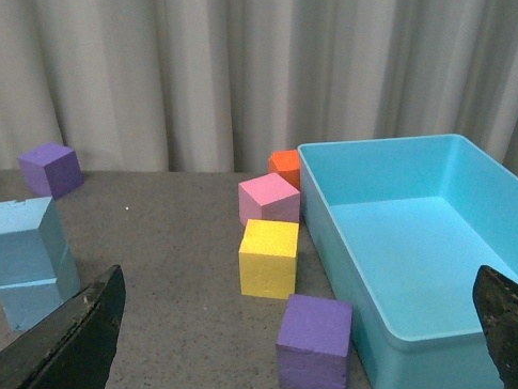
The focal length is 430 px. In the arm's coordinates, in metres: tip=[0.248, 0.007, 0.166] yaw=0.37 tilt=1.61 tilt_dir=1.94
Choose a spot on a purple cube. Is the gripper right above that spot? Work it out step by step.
Purple cube: at (313, 342)
Spot straight below the gripper: below the picture
Error right in the picture ≈ 0.032 m
Error up in the picture ≈ 0.163 m
Picture right, in the arm's axes = (cos(yaw), sin(yaw)) = (cos(0.37), sin(0.37)) = (0.932, 0.362)
Picture up, in the arm's axes = (-sin(yaw), cos(yaw)) = (-0.362, 0.932)
Move = error right * picture right + error up * picture up = 0.032 * (0.932, 0.362) + 0.163 * (-0.362, 0.932) = (-0.029, 0.164) m
Target = tip + move = (0.248, 0.007) + (-0.029, 0.164) = (0.219, 0.171) m
Distance to move = sqrt((-0.029)^2 + 0.164^2) = 0.167 m
Lined up (within 0.02 m)? 0.167 >= 0.02, so no
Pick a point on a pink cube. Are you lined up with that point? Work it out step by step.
Pink cube: at (268, 198)
Spot straight below the gripper: below the picture
Error right in the picture ≈ 0.001 m
Error up in the picture ≈ 0.375 m
Picture right, in the arm's axes = (cos(yaw), sin(yaw)) = (cos(0.37), sin(0.37)) = (0.932, 0.362)
Picture up, in the arm's axes = (-sin(yaw), cos(yaw)) = (-0.362, 0.932)
Move = error right * picture right + error up * picture up = 0.001 * (0.932, 0.362) + 0.375 * (-0.362, 0.932) = (-0.135, 0.350) m
Target = tip + move = (0.248, 0.007) + (-0.135, 0.350) = (0.113, 0.357) m
Distance to move = sqrt((-0.135)^2 + 0.350^2) = 0.375 m
Lined up (within 0.02 m)? 0.375 >= 0.02, so no
